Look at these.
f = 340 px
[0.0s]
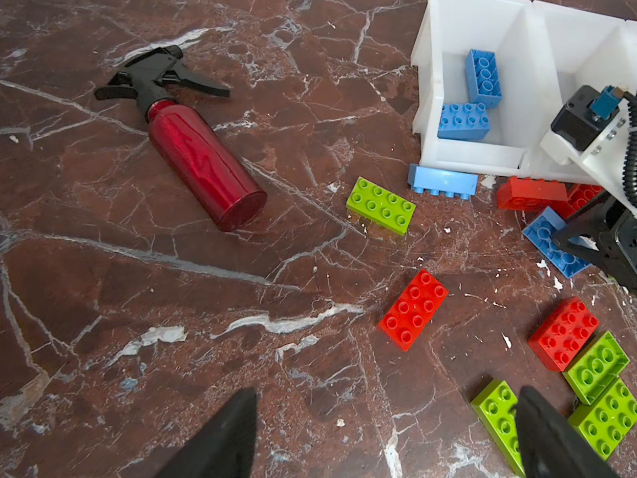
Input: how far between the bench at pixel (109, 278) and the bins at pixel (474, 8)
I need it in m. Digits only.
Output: 0.429
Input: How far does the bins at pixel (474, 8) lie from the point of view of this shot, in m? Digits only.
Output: 0.339
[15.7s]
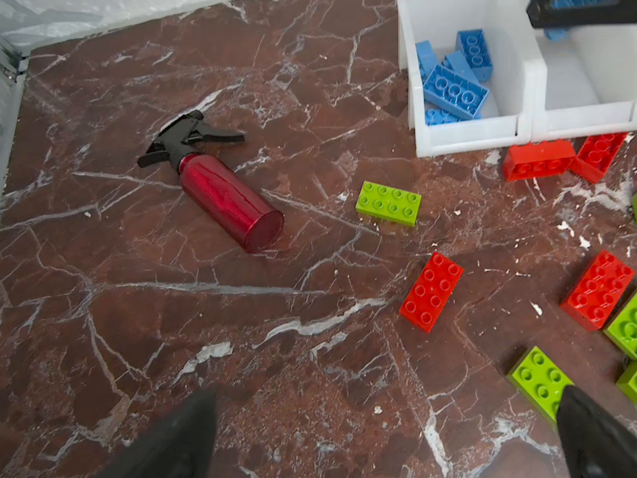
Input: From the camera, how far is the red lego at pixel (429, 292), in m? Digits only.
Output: 0.300
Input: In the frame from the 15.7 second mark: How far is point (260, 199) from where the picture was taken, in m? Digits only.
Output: 0.352
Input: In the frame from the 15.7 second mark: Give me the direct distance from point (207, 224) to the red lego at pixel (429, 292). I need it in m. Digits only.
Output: 0.244
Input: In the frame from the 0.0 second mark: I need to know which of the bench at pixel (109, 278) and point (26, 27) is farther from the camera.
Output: point (26, 27)
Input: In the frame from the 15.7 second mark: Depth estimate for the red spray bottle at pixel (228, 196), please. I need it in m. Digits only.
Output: 0.351
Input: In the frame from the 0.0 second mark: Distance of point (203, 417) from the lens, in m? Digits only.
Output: 0.295
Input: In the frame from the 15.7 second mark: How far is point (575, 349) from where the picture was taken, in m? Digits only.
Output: 0.272
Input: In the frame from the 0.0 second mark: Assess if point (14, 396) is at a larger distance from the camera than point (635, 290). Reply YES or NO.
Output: YES
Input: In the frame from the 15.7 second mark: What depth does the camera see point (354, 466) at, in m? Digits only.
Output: 0.288
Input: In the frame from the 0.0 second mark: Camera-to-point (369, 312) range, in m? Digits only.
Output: 0.315
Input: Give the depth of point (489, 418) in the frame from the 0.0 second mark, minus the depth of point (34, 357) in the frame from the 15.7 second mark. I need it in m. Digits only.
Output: -0.114
